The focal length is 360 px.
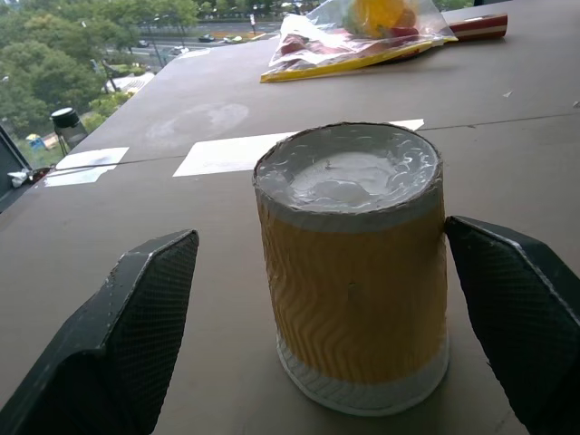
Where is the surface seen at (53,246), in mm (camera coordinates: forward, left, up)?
(234, 158, -17)

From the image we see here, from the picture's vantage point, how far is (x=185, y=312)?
0.090 meters

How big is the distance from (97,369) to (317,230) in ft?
0.184

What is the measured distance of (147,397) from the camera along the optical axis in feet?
0.222

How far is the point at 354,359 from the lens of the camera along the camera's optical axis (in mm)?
106

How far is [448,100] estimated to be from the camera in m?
0.319

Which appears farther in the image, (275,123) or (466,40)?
(466,40)

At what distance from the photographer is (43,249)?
0.233m

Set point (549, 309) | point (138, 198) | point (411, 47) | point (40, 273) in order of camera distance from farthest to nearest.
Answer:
point (411, 47)
point (138, 198)
point (40, 273)
point (549, 309)

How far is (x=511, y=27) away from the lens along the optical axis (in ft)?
1.543

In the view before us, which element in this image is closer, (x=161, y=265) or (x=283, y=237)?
(x=161, y=265)

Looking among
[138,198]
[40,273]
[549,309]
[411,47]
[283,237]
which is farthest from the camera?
[411,47]

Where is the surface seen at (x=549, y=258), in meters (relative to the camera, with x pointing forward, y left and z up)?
(0.067, -0.049, -0.007)

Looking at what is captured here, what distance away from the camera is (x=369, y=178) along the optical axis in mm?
101

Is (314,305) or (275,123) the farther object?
(275,123)

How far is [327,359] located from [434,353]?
0.116 feet

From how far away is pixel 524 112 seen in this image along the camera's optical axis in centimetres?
27.5

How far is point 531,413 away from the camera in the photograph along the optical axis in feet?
0.223

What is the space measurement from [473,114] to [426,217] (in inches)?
9.45

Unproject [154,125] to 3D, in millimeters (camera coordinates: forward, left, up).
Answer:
(395, 152, 106)

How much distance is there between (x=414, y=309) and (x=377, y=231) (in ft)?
0.095

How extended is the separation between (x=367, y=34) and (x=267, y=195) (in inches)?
17.59

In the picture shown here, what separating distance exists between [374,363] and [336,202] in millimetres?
51
